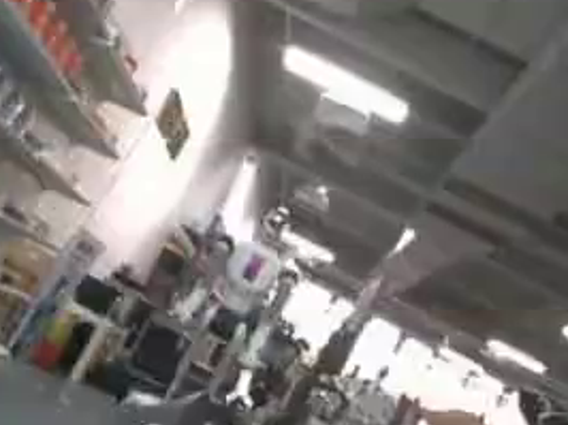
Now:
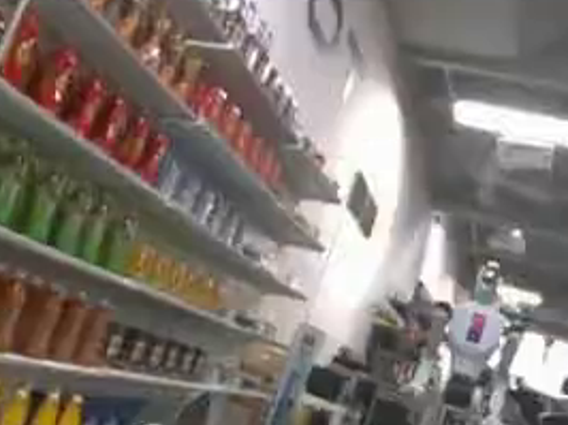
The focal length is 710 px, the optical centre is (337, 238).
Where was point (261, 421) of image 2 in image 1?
[15, 321]
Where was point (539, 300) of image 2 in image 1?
[331, 258]
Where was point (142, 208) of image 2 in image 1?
out of view
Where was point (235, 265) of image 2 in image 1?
[12, 151]
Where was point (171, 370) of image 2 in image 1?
out of view
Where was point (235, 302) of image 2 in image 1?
[6, 190]
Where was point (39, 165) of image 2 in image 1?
out of view
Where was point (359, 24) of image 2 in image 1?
out of view
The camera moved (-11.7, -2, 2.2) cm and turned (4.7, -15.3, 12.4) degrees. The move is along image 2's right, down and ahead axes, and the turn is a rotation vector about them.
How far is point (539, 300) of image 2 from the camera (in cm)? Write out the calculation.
Match in image 1: (331, 258)
Lens distortion: small
Corrected for the turn = (331, 258) rotated by (-4.7, 15.3, -12.4) degrees = (535, 298)
Parallax in x = 535 - 539 = -4 px, too small to triangulate
Depth ~ 826.9 cm
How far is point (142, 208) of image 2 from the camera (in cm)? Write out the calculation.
Match in image 1: out of view, so can't triangulate
Depth ~ 278.6 cm
